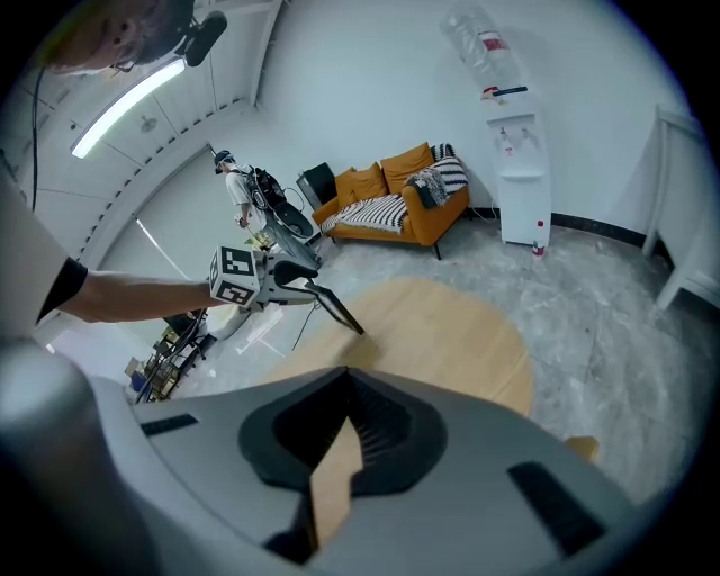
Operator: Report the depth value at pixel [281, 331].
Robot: 1489 mm
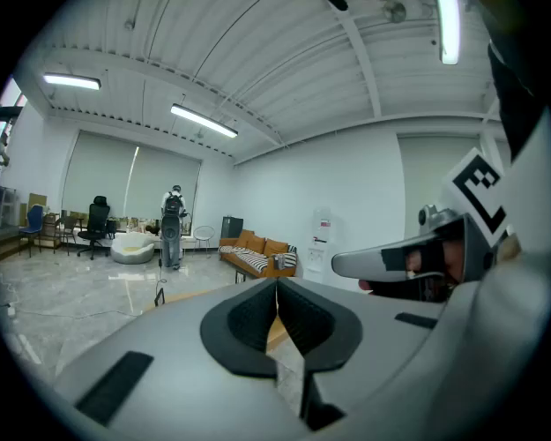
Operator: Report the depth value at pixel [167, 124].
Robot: 1989 mm
